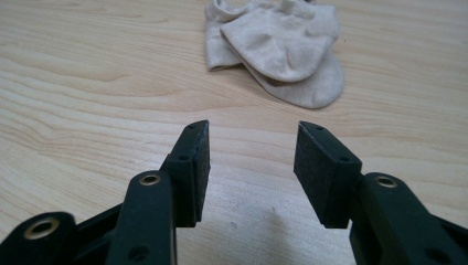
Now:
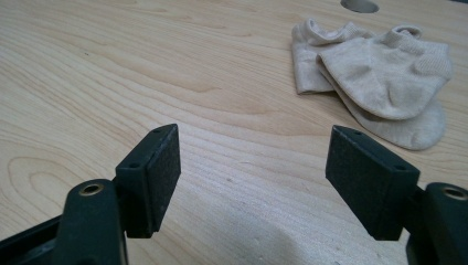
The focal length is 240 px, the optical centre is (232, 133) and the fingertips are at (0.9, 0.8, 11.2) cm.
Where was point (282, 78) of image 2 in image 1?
[193, 58]
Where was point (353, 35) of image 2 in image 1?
[258, 8]
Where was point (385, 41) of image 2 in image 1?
[282, 9]
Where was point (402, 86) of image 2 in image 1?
[298, 49]
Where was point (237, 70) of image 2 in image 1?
[149, 55]
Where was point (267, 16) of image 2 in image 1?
[185, 0]
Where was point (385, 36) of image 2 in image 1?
[282, 5]
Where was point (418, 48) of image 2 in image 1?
[309, 11]
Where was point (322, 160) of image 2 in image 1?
[229, 130]
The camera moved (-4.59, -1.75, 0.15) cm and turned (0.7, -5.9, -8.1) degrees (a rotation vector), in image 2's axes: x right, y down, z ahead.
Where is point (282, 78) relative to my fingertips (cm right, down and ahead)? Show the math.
In image 1: (193, 58)
Lens distortion: small
With the camera's turn undone = (193, 58) rotated by (-0.7, 5.9, 8.1) degrees = (229, 59)
Shift in x = 229 - 282 = -53 px
Pixels from centre = 229 - 232 = -3 px
Depth = (focal length * move right - pixels from centre * move ahead) / shift = (240 * (-4.59) - (-3) * 0.15) / (-53) = (-1101.6 - (-0.45)) / (-53) = -1101.15 / (-53) = 20.8 cm
Right of the camera = (x - centre x) * depth / focal length = (282 - 232) * 20.8 / 240 = 4.3 cm
Down from the camera = (y - centre y) * depth / focal length = (78 - 133) * 20.8 / 240 = -4.8 cm
Offset = (right, down, depth) - fingertips = (4.3, -4.8, 20.8) - (0.9, 0.8, 11.2) = (3.4, -5.6, 9.6) cm
Between the fingers? no
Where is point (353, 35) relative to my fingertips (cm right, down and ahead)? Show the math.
In image 1: (258, 8)
Lens distortion: small
With the camera's turn undone = (258, 8) rotated by (-0.7, 5.9, 8.1) degrees = (301, 16)
Shift in x = 301 - 353 = -52 px
Pixels from centre = 301 - 232 = 69 px
Depth = (focal length * move right - pixels from centre * move ahead) / shift = (240 * (-4.59) - 69 * 0.15) / (-52) = (-1101.6 - 10.35) / (-52) = -1111.95 / (-52) = 21.4 cm
Right of the camera = (x - centre x) * depth / focal length = (353 - 232) * 21.4 / 240 = 10.8 cm
Down from the camera = (y - centre y) * depth / focal length = (35 - 133) * 21.4 / 240 = -8.7 cm
Offset = (right, down, depth) - fingertips = (10.8, -8.7, 21.4) - (0.9, 0.8, 11.2) = (9.9, -9.5, 10.2) cm
Between the fingers? no
